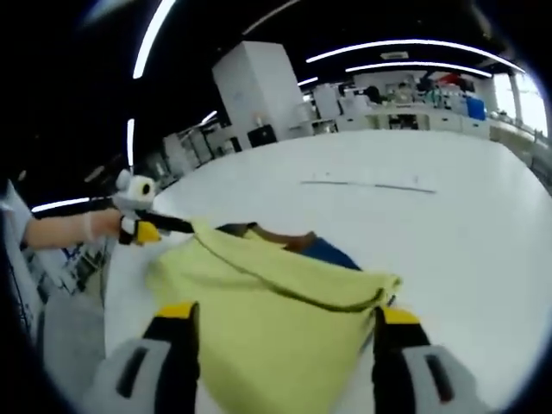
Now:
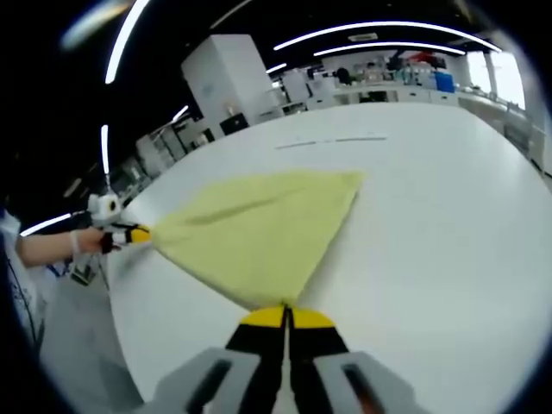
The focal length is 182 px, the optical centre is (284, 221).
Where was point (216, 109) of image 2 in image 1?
[244, 117]
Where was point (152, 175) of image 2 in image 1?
[175, 174]
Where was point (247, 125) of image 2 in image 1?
[274, 139]
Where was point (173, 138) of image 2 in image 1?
[201, 140]
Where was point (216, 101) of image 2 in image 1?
[245, 109]
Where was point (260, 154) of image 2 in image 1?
[279, 186]
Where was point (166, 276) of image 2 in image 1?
hidden
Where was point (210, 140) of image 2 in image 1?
[236, 149]
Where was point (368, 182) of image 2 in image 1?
[410, 271]
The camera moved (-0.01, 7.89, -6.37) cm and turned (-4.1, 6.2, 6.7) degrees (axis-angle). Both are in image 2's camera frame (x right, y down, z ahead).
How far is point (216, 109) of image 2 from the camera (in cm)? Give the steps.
Same point in image 1: (244, 117)
Lens distortion: too large to triangulate
Depth by eye: about 253.0 cm
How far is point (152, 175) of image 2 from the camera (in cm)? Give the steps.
Same point in image 1: (175, 174)
Lens distortion: too large to triangulate
Depth by eye: about 447.2 cm
